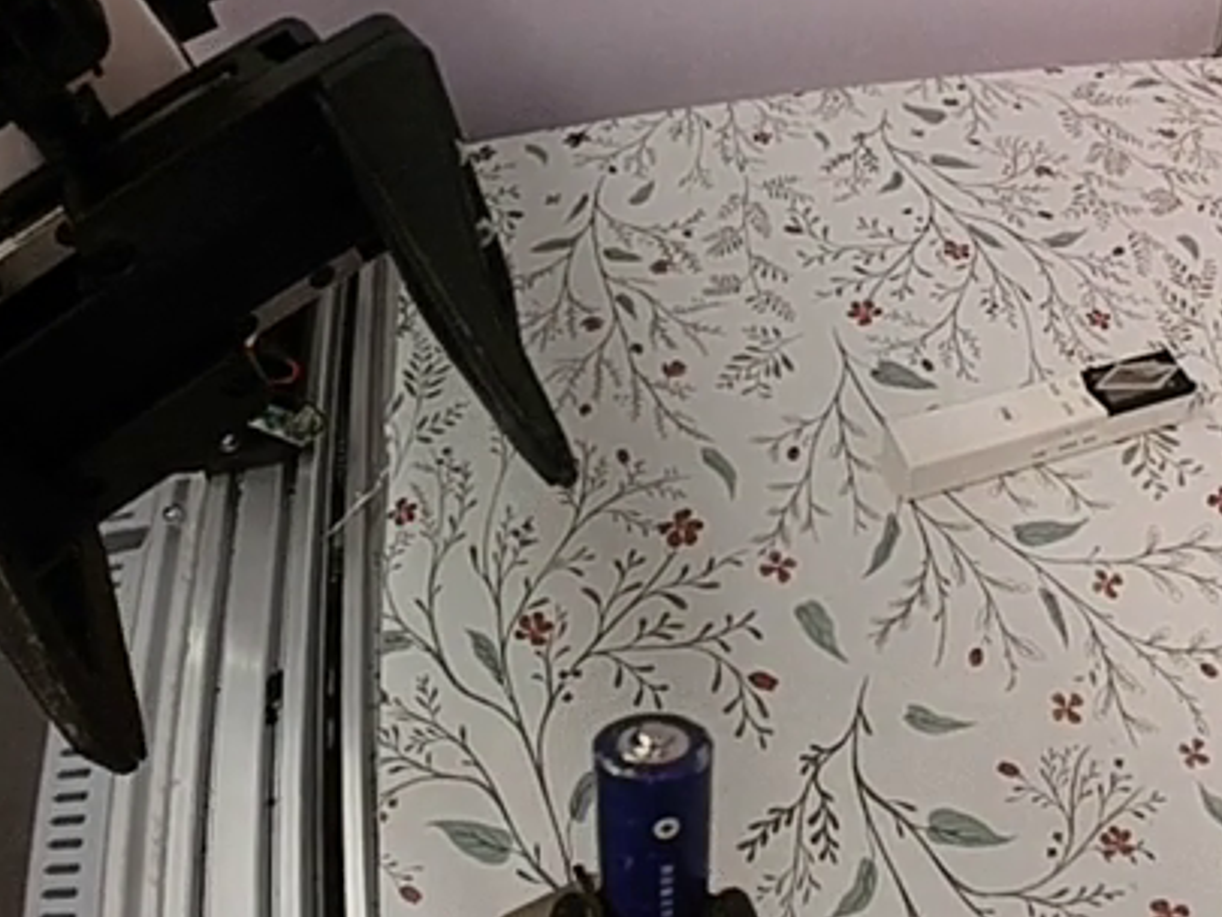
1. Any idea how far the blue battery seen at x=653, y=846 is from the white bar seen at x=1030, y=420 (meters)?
0.389 metres
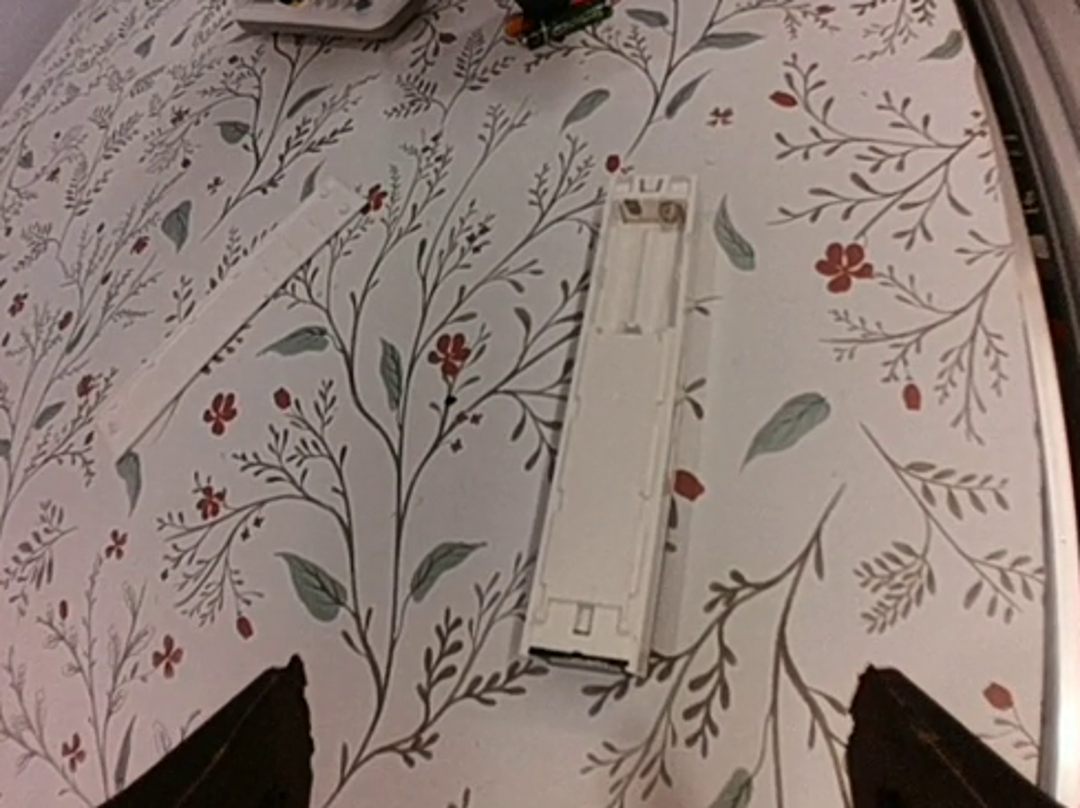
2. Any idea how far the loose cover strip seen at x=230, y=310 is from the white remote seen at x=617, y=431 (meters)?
0.180 metres
